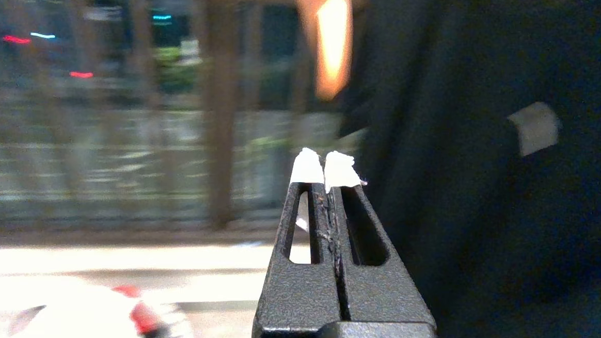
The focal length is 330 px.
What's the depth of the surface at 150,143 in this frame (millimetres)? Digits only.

979

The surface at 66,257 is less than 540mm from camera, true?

no

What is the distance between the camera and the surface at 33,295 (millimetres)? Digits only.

1125

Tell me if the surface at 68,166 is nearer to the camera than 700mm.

no

